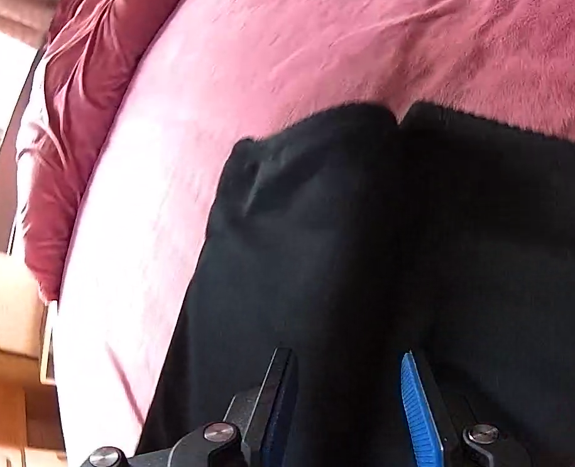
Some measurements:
How much distance separates the camera from point <92, 415>? Report lengths in millimetres. Reply in plain English.
459 mm.

Compute the depth of point <470, 215> in camera coordinates. Report lengths in millimetres. Reply in plain English.
Somewhere near 125 mm.

Say the depth of point <227, 336>. Report lengths in millimetres. Reply in plain English.
Close to 183 mm.

Point <534, 327> vs point <453, 208>: is the first one farther from the camera? True or false?
False.

Is point <472, 146> less than 300 mm away from where the picture was taken? True or false?
True.

distance from point <472, 146> to point <453, 208>? Report lengths in millimetres. Reply in plain English.
Estimated: 25 mm.

Give me the depth of point <415, 316>. Report lengths in millimetres. Reply in plain English.
About 130 mm from the camera.

